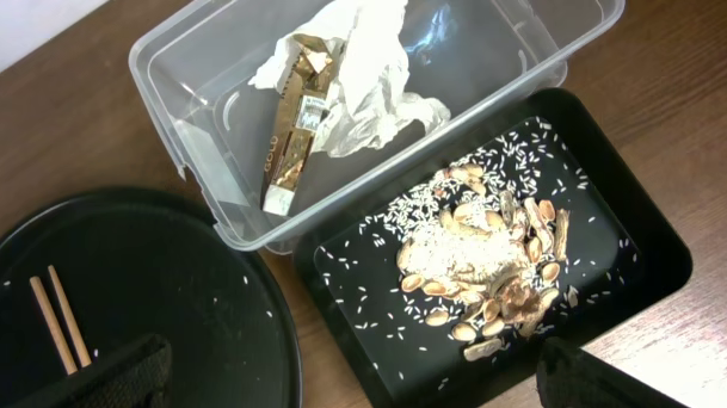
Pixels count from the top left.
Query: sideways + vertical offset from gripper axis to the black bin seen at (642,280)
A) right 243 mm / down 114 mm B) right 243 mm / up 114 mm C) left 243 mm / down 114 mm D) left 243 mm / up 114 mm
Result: A)
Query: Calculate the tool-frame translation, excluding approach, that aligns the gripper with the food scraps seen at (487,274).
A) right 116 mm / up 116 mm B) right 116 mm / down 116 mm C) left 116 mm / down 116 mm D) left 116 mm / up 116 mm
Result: B)
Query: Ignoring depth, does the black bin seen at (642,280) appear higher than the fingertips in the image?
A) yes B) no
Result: A)
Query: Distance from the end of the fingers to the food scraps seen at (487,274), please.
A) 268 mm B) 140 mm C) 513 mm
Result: A)
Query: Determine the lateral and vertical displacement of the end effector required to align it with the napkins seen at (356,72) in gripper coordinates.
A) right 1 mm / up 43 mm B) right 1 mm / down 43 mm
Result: A)
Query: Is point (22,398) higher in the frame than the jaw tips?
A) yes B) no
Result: B)
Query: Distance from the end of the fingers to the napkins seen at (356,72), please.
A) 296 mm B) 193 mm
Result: A)
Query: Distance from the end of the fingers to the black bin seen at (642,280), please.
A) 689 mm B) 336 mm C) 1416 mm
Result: B)
